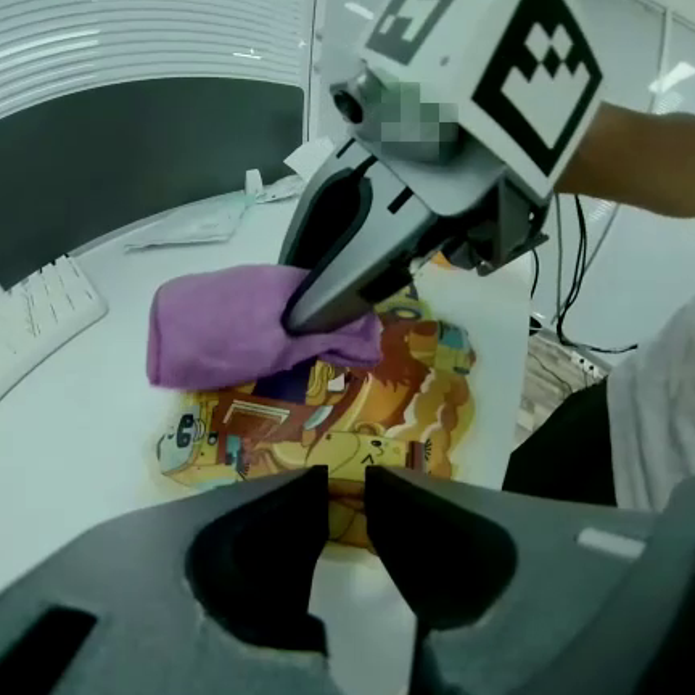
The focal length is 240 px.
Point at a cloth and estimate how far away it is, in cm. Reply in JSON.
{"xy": [237, 327], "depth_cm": 13.0}
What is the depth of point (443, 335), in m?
0.19
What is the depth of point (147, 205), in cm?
32.1
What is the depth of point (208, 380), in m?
0.13
